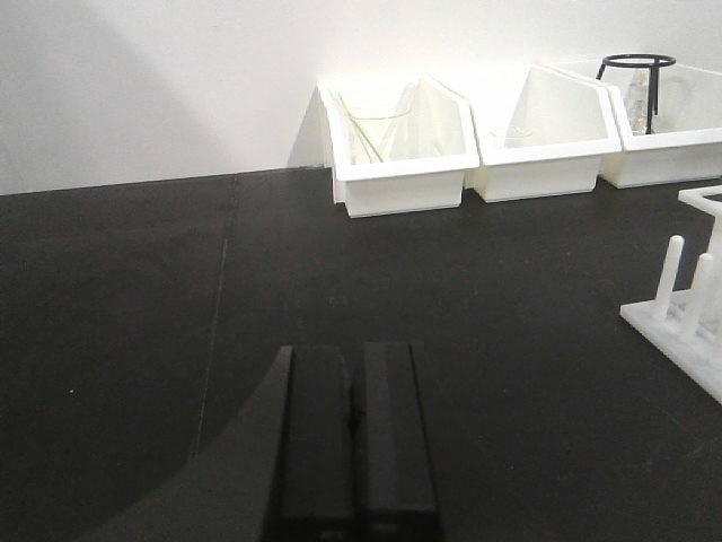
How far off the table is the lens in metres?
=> 0.256m
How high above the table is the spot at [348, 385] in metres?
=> 0.188m
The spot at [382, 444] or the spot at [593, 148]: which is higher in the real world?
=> the spot at [382, 444]
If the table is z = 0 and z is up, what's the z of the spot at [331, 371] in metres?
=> 0.187m
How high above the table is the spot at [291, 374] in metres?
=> 0.189m
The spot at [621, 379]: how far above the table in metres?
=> 0.000m
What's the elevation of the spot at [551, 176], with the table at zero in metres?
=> 0.027m
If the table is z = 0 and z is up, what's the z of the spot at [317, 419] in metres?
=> 0.189m
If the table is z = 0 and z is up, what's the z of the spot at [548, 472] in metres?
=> 0.000m
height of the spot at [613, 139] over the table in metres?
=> 0.067m
